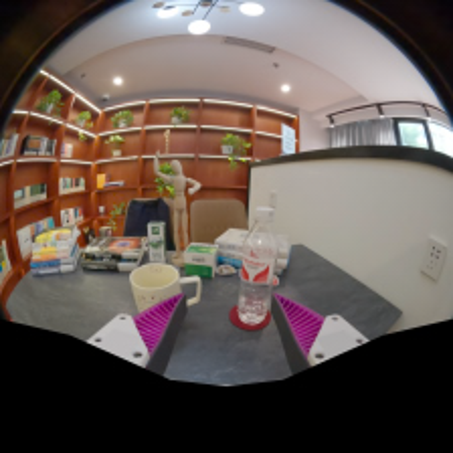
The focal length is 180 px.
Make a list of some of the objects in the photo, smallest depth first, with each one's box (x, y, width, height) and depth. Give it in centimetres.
- clear plastic bottle: [239, 206, 38, 120], 26.5 cm
- white mug: [129, 263, 73, 48], 30.9 cm
- red coaster: [229, 305, 42, 25], 33.7 cm
- green box: [184, 243, 34, 36], 47.0 cm
- wooden mannequin figure: [154, 152, 46, 115], 49.0 cm
- beige chair: [190, 198, 59, 45], 115.7 cm
- green potted plant: [111, 111, 22, 16], 183.6 cm
- green potted plant: [105, 135, 20, 23], 202.2 cm
- green potted plant: [170, 107, 20, 18], 207.3 cm
- green potted plant: [154, 162, 20, 36], 222.3 cm
- green potted plant: [107, 202, 18, 29], 226.0 cm
- green potted plant: [220, 133, 31, 37], 228.5 cm

